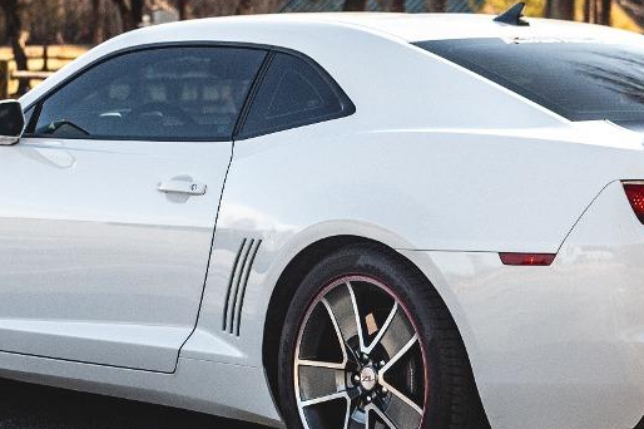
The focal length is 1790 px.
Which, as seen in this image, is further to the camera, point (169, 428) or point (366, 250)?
point (169, 428)

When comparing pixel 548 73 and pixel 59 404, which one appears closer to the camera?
pixel 548 73

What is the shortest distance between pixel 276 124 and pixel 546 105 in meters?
0.93

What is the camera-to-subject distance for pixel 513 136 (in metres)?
5.07

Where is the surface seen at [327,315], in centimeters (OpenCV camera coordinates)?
(2, 30, 537)

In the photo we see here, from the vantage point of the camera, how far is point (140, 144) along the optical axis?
6100mm

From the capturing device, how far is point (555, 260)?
4.83 m

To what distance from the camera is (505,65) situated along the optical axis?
18.4ft

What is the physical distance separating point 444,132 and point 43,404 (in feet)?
8.21

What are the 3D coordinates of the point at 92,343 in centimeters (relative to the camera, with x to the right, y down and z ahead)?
(-77, 43, 609)

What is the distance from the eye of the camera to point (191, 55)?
6196 millimetres

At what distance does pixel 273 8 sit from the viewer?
78580 millimetres

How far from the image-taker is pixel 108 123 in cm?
634

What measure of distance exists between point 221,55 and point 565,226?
67.7 inches

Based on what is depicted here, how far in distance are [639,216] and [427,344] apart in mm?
709

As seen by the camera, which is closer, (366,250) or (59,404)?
(366,250)

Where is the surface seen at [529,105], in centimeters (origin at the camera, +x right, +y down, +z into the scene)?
(61, -32, 522)

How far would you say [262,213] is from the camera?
5.54 meters

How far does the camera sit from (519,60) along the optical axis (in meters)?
5.67

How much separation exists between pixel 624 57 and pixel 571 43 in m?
0.18

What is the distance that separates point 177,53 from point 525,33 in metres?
1.21
